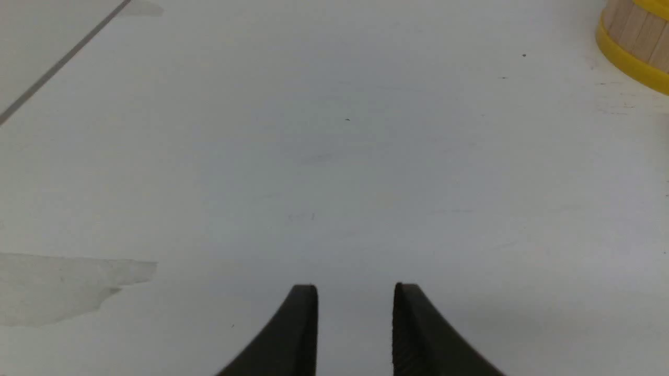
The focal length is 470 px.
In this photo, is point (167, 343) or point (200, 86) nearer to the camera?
point (167, 343)

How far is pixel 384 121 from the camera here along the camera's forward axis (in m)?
0.354

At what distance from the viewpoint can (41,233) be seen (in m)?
0.281

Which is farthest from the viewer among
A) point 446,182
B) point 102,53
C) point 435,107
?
point 102,53

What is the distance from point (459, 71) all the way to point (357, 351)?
0.271 metres

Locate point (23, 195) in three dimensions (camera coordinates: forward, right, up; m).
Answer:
(0.304, -0.202, -0.001)

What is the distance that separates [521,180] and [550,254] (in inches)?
2.39

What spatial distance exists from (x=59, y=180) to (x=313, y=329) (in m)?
0.278

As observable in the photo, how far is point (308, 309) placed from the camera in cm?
10.0

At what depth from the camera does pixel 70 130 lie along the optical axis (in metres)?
0.353

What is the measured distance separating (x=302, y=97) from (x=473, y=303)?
8.48 inches

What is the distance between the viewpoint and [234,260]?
0.264 metres

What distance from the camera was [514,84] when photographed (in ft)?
1.272

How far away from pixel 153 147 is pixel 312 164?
116 mm

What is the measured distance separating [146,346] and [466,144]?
23.7 cm

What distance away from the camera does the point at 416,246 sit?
0.269 meters

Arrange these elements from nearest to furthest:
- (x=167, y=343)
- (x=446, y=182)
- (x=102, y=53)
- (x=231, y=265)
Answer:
(x=167, y=343), (x=231, y=265), (x=446, y=182), (x=102, y=53)

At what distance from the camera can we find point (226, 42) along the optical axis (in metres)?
0.450

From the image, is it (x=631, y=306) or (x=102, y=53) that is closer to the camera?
(x=631, y=306)

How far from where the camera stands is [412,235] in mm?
274

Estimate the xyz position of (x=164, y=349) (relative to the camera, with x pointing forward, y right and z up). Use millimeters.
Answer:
(226, -82, -74)

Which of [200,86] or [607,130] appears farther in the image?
[200,86]

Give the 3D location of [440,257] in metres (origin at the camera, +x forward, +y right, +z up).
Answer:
(0.263, 0.057, -0.035)
